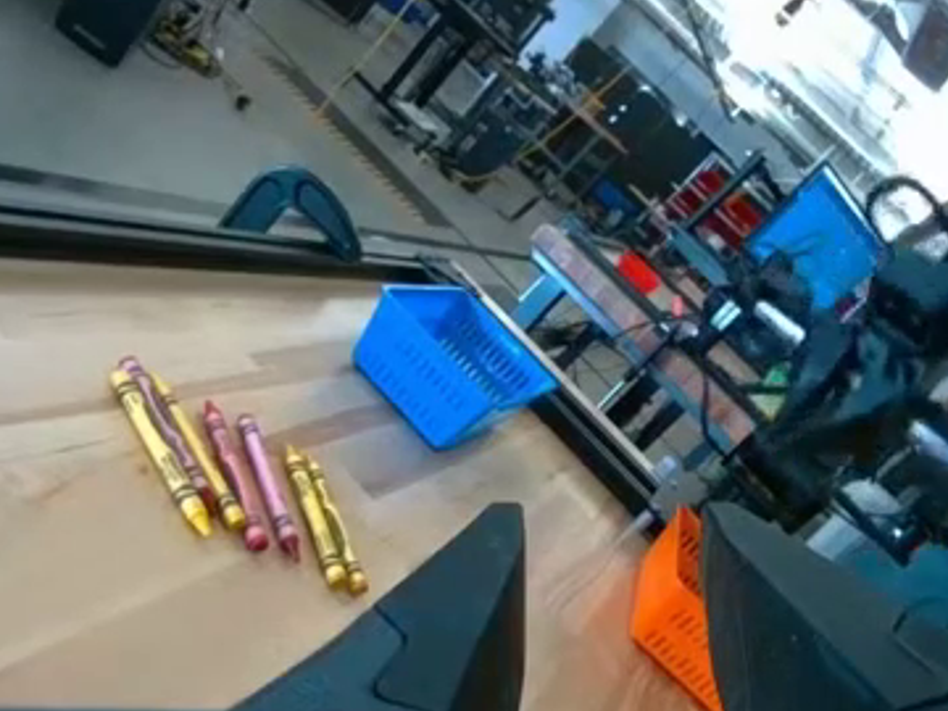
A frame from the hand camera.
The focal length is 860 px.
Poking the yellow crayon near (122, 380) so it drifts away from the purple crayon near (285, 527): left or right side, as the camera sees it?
right

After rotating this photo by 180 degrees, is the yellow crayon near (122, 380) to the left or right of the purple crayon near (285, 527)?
right

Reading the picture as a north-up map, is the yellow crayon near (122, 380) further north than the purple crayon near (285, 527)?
yes

